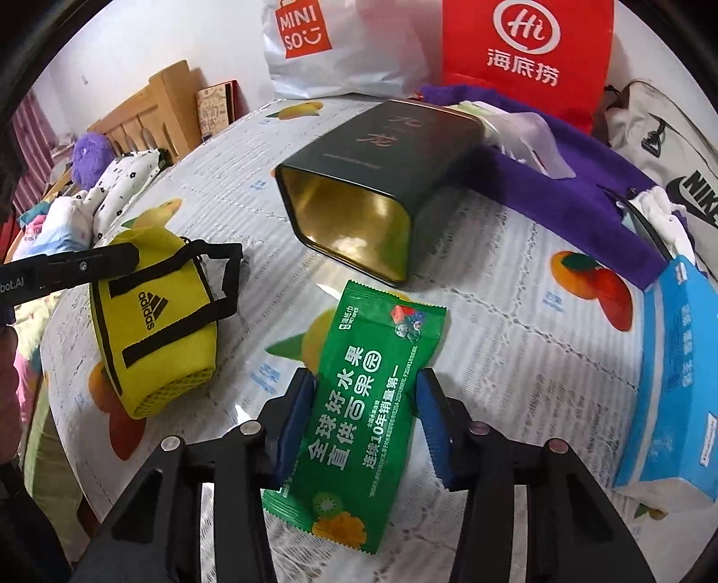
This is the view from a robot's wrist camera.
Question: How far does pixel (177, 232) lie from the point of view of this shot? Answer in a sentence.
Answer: From where the picture was taken, pixel (177, 232) is about 19.5 centimeters away.

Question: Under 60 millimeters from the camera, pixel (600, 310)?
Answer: No.

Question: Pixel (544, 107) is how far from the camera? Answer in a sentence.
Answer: Pixel (544, 107) lies at roughly 23.5 centimeters from the camera.

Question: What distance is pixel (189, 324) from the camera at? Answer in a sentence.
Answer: The estimated depth of pixel (189, 324) from the camera is 11.9 centimeters.

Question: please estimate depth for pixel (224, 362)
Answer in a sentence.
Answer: Pixel (224, 362) has a depth from the camera of 13.3 centimeters.

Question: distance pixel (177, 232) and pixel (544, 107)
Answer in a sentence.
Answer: The distance of pixel (177, 232) from pixel (544, 107) is about 44.7 centimeters.

